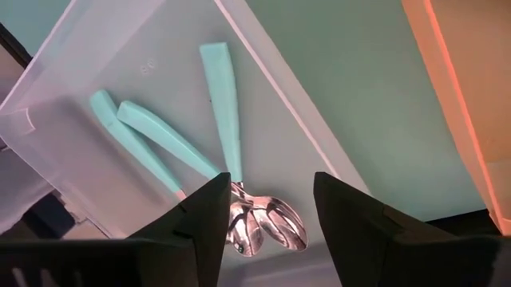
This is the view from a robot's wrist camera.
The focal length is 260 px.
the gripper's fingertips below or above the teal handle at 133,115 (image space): Below.
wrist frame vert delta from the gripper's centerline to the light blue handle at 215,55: 5 cm up.
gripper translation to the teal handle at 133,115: 11 cm left, then 0 cm up, then 11 cm forward.
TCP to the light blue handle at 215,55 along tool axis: 9 cm.
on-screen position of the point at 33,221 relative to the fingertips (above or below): Below.
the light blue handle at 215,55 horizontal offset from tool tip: 4 cm left.
